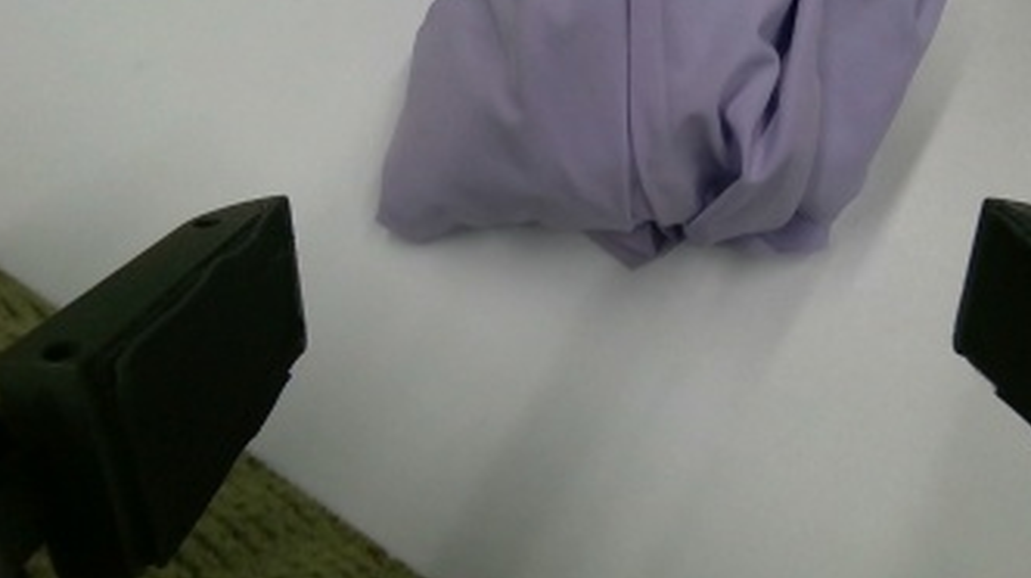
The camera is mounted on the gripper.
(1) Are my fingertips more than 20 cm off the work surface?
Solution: no
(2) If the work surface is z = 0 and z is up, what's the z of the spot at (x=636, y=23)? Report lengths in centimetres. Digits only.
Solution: 7.2
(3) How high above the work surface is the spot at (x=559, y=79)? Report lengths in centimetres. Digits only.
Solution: 6.4
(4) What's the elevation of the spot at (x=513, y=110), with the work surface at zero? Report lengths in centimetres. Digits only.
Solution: 5.7
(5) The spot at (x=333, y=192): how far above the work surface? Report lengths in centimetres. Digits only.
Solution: 0.0
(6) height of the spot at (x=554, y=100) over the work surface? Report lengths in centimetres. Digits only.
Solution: 6.2
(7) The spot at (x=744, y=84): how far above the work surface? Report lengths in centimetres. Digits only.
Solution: 6.9
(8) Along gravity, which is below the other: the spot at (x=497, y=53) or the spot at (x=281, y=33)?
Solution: spot at (x=281, y=33)
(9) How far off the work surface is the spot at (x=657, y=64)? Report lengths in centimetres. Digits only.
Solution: 7.1
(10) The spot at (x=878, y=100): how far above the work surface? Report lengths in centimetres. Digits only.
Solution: 5.1
